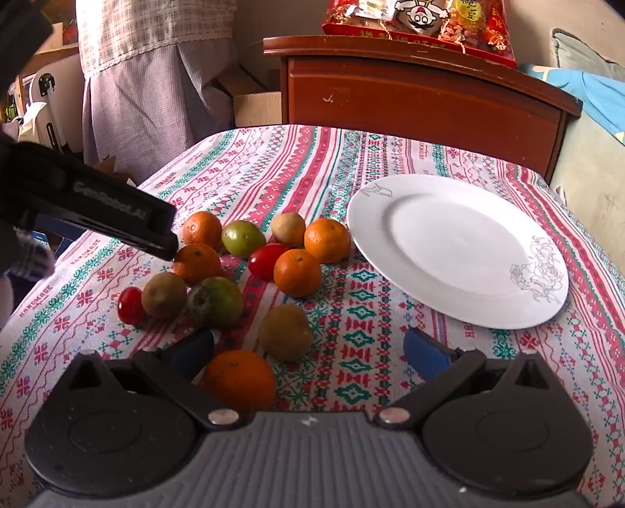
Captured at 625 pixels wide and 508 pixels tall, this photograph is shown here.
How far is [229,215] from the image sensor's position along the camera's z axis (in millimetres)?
259

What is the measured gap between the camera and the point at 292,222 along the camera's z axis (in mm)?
211

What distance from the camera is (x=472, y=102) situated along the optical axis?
1.044 feet

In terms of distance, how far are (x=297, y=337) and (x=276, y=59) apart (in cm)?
83.7

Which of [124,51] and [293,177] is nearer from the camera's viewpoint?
[293,177]

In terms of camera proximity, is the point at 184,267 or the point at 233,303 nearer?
the point at 233,303

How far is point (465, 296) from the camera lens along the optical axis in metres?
0.170

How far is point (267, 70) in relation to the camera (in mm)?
715

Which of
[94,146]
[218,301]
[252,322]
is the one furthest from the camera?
[94,146]

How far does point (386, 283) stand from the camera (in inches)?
7.44

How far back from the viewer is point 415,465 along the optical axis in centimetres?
4.1

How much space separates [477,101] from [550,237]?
0.218 m

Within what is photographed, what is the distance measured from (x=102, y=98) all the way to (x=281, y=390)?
651 millimetres

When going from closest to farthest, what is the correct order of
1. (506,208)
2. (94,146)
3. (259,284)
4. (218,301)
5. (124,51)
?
(218,301) → (259,284) → (506,208) → (124,51) → (94,146)

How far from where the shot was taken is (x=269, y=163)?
1.147ft

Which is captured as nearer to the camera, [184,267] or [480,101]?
[184,267]

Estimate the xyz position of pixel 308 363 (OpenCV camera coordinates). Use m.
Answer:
(0.000, 0.051, 0.143)

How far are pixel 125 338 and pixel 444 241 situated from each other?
0.243 m

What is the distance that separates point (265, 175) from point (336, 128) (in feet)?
0.464

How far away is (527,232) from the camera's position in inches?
8.85

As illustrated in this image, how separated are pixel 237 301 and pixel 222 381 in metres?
0.050

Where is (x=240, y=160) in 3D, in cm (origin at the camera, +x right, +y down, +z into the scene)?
(-9.0, -13.5, 36.2)

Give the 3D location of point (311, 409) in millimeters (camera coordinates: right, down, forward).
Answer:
(1, 67, 122)
